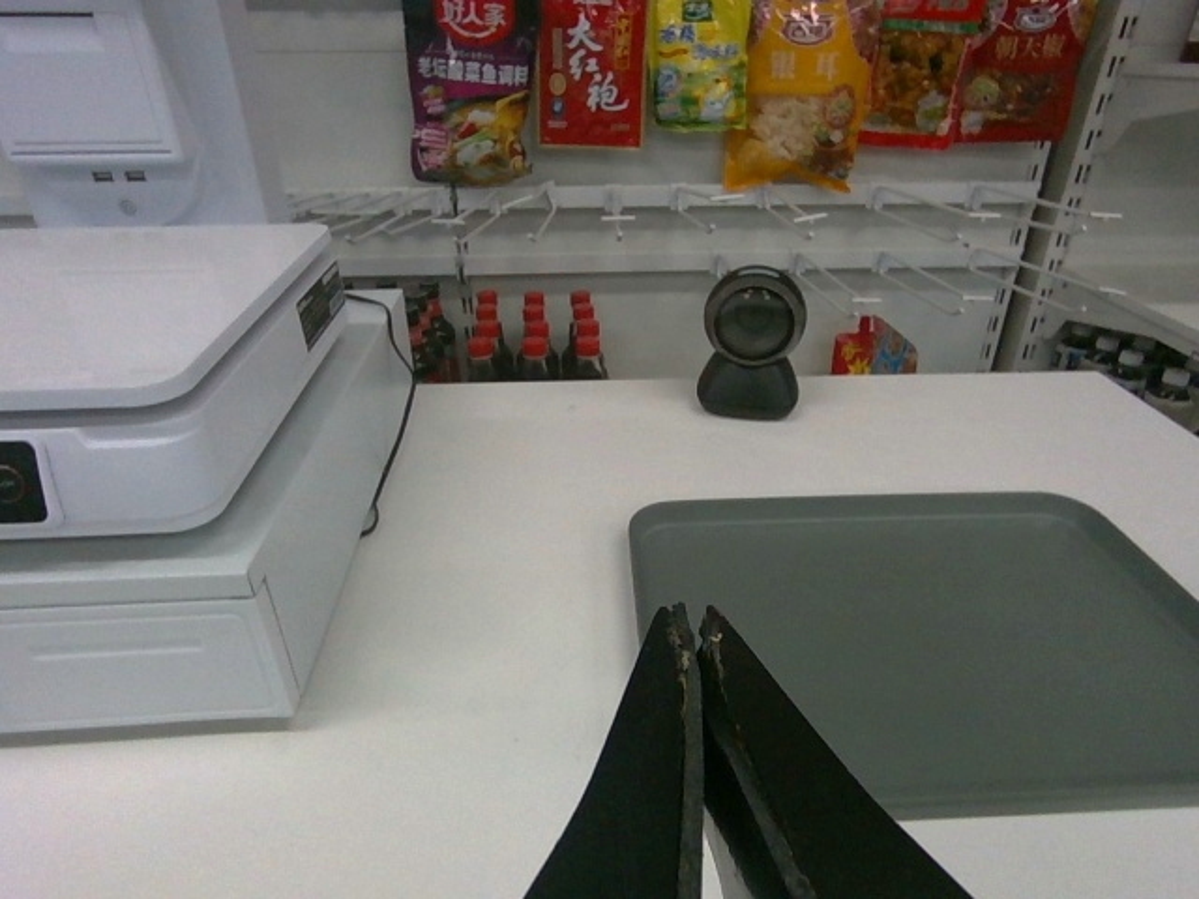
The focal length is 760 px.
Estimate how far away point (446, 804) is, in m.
0.360
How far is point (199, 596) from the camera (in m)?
0.340
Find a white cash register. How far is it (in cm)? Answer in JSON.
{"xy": [160, 441], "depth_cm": 32.0}
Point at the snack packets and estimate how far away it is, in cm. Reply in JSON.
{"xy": [594, 72], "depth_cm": 98.6}
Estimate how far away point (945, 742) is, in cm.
39.0
